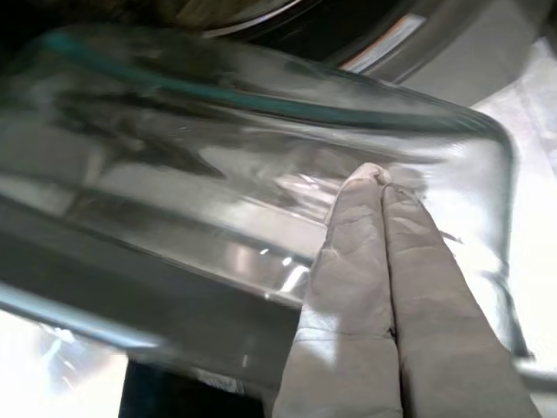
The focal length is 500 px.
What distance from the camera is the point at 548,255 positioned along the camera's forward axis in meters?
0.81

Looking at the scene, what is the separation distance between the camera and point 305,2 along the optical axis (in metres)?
0.61

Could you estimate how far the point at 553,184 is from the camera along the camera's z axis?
819mm

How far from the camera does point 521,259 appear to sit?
2.684 ft

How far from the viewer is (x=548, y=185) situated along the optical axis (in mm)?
821

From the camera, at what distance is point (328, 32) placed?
23.24 inches
